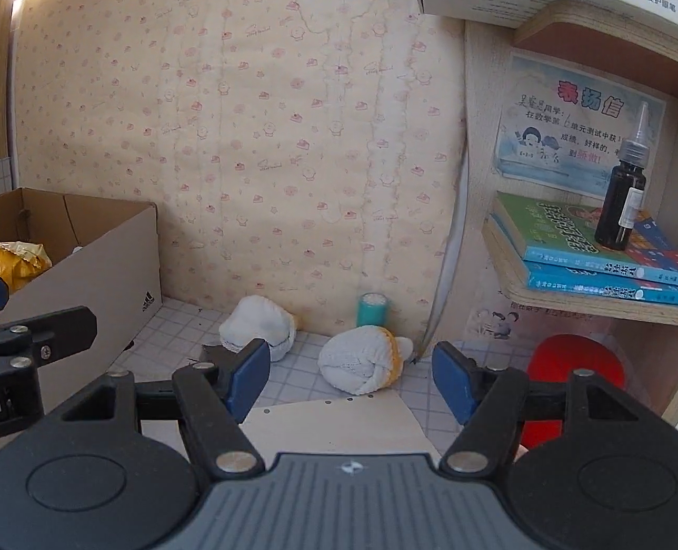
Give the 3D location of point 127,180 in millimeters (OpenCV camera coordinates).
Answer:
(-225, -97, 366)

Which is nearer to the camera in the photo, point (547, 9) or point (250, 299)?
point (547, 9)

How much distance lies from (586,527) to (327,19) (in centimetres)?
32.7

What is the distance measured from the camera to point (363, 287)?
1.187ft

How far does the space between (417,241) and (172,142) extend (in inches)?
9.57

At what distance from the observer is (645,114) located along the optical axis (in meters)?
0.161

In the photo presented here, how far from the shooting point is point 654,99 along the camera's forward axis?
0.209 m

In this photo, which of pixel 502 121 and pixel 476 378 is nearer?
pixel 476 378

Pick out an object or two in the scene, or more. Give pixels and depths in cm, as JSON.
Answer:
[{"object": "tiled desktop", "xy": [300, 373], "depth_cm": 33.8}]

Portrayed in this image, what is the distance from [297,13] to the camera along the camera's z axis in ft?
0.863

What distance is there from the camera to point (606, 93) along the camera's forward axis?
0.221 meters

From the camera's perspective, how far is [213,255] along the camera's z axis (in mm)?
381

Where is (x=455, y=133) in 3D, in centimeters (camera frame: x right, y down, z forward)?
(8.8, -10.7, 27.7)

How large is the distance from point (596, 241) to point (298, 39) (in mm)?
264

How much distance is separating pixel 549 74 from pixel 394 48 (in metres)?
0.119

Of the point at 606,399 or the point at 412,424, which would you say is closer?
the point at 606,399

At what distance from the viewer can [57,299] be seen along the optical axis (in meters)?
0.233

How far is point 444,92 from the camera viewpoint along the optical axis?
0.265 metres
